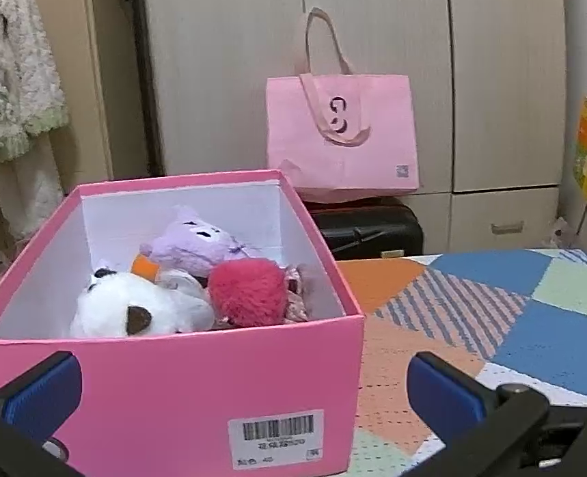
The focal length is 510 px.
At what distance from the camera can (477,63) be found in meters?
1.144

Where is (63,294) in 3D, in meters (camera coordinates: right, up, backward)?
(-0.192, -0.048, -0.397)

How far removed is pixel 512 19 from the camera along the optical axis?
1.110 m

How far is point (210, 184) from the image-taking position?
0.489m

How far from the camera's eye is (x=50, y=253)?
0.372m

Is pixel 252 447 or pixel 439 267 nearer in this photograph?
pixel 252 447

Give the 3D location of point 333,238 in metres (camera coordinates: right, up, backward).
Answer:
(0.080, 0.000, -1.026)

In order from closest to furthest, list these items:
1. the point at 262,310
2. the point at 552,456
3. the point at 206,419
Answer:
the point at 552,456
the point at 206,419
the point at 262,310

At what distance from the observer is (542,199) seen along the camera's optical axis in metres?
1.297

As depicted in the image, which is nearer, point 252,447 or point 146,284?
point 252,447

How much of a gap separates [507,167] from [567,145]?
205 millimetres

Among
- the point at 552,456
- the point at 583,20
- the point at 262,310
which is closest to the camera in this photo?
the point at 552,456

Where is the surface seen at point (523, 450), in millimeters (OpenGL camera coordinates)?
(43, -38, -80)

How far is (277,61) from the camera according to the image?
110.2 centimetres

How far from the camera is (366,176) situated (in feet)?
3.462

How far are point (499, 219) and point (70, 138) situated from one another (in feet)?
3.813

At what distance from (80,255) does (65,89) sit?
2.996 ft

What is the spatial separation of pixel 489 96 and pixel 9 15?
1.161m

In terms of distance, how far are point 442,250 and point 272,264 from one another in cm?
102.2

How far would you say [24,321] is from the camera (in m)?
0.301

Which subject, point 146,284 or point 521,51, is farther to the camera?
point 521,51

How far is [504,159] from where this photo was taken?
1.243 m

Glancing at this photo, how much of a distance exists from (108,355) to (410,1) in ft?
3.639
